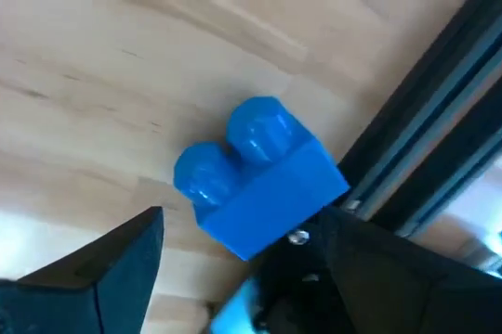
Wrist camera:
In this image, is the dark frame rail at column 434, row 139 less than 20 centimeters from the tips of the fingers?
Yes.
which way to nudge the arm for the blue brick at column 262, row 181, left or right
Right.
I need the approach-axis distance from the fingertips to the blue brick at column 262, row 181. In centimetres, please.
2.5 centimeters.
